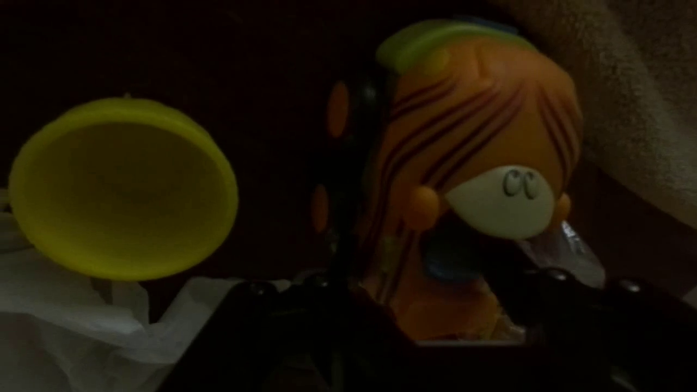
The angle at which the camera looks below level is 52 deg.
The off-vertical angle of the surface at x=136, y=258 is 44 deg.
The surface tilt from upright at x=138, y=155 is 78 deg.
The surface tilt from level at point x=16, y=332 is 14 deg.
